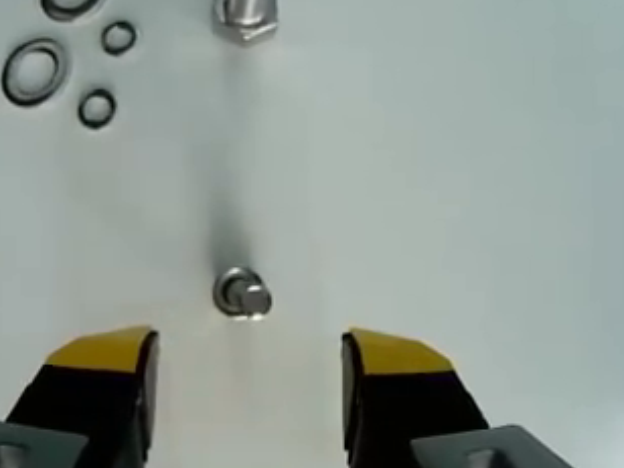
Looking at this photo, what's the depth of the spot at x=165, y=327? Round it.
About 16 cm.
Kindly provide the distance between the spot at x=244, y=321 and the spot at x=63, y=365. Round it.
About 9 cm.
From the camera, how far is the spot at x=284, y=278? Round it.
About 17 cm.
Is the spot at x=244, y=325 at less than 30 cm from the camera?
Yep.
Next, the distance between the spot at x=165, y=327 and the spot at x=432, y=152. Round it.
About 14 cm.
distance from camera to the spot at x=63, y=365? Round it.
About 8 cm.
